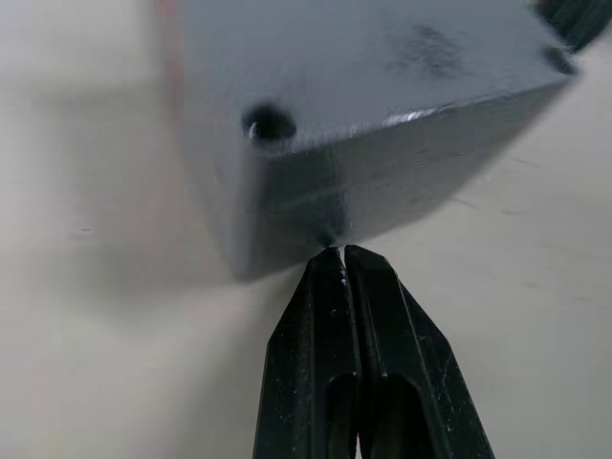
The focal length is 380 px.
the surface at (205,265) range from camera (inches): 4
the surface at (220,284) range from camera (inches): 4
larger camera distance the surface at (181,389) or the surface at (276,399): surface at (181,389)
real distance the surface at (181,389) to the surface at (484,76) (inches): 3
